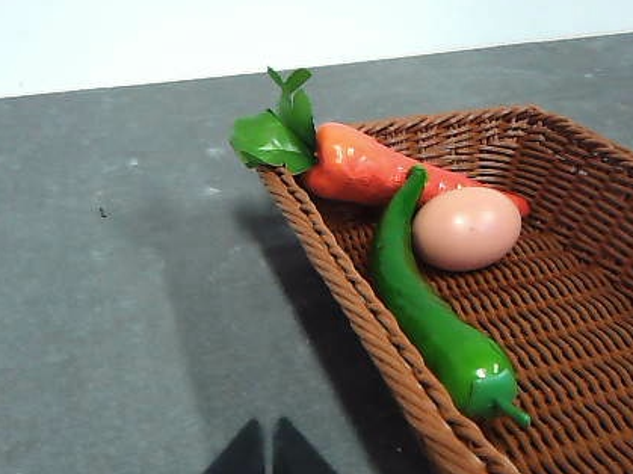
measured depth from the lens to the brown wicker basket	0.348 metres
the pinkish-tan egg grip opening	0.055 metres
